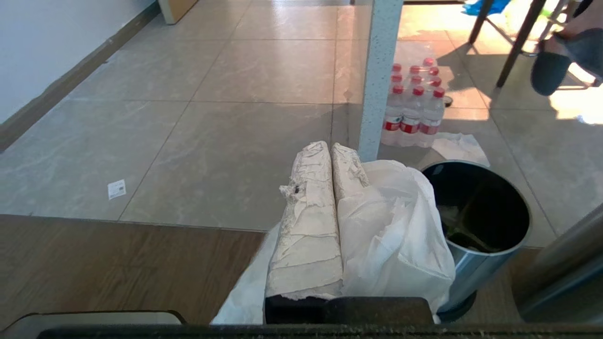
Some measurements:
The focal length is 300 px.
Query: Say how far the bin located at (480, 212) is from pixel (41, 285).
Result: 1074 mm.
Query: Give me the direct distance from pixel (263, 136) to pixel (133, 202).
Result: 486 mm.
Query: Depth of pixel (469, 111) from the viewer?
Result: 1218 mm.
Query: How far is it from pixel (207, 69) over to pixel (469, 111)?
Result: 1212 mm.
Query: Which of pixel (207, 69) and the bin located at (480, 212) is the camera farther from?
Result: Pixel (207, 69).
